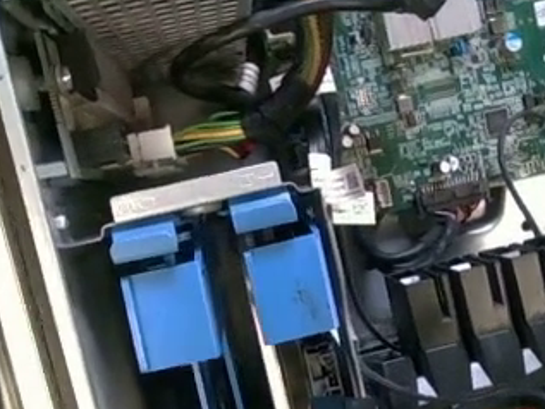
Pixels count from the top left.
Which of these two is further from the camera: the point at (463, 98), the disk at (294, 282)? point at (463, 98)
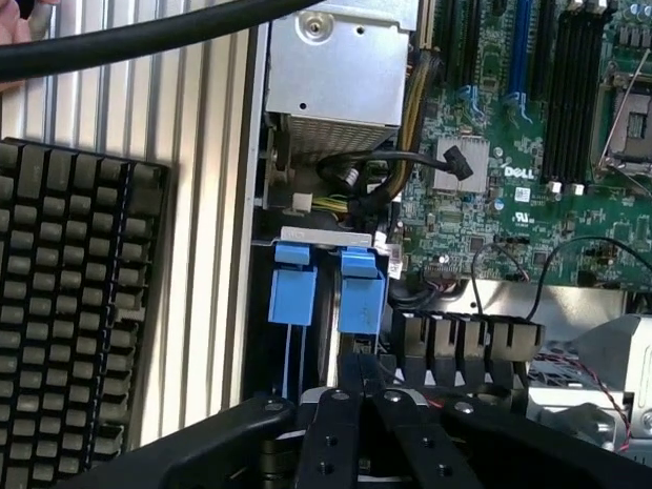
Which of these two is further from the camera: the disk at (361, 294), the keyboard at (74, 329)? keyboard
